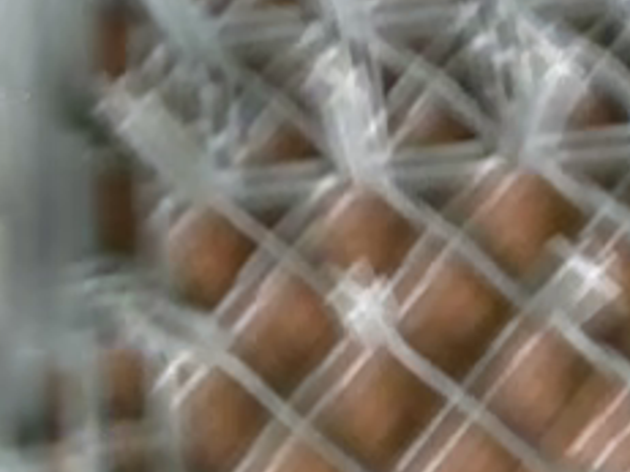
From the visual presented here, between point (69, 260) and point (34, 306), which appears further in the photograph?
point (69, 260)

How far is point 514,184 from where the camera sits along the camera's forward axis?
11.65 inches

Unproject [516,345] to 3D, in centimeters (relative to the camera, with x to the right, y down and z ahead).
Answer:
(6.6, 3.6, 28.9)

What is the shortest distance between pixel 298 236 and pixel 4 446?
0.371ft

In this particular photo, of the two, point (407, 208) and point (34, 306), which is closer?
point (34, 306)

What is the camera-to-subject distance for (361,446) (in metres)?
0.289

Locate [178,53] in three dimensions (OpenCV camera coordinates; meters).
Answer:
(-0.047, -0.063, 0.307)

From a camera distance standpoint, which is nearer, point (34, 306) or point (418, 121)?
point (34, 306)

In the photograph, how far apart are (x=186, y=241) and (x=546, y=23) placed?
0.474 feet

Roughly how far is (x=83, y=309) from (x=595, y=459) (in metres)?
0.172

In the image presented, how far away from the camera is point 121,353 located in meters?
0.292

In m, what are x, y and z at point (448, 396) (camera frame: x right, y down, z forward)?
(0.044, 0.052, 0.289)

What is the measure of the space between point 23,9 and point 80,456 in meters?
0.141

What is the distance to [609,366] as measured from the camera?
282mm

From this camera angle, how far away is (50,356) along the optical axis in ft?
0.889

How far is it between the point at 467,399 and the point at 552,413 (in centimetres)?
2.7

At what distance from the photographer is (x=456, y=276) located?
29.5cm

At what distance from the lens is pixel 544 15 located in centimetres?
29.9

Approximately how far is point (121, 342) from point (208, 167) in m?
0.065

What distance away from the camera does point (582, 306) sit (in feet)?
0.941

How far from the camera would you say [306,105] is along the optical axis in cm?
30.3
